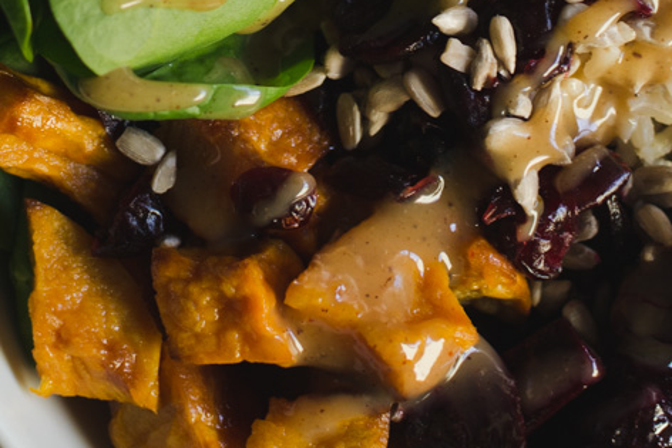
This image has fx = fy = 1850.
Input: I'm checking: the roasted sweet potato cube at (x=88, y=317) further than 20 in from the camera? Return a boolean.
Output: False
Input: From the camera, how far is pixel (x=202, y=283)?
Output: Around 29.7 cm.
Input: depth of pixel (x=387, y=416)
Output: Around 29.9 cm.
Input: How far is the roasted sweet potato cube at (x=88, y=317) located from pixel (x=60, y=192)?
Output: Around 2.3 cm.
